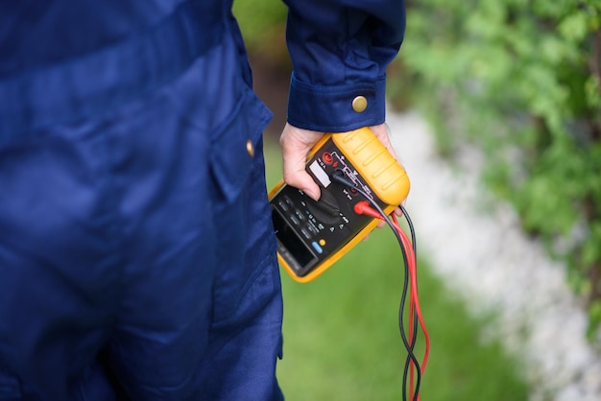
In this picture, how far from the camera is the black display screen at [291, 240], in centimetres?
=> Estimated at 123.5 centimetres.
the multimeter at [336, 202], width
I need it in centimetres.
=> 10.8 centimetres or so.
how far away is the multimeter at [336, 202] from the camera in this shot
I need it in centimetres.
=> About 117.9 centimetres from the camera.
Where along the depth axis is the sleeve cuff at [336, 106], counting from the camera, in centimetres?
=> It's about 111.4 centimetres away.
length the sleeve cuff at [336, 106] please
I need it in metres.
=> around 0.098 metres
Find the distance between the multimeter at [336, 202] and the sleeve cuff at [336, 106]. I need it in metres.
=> Just about 0.117 metres.
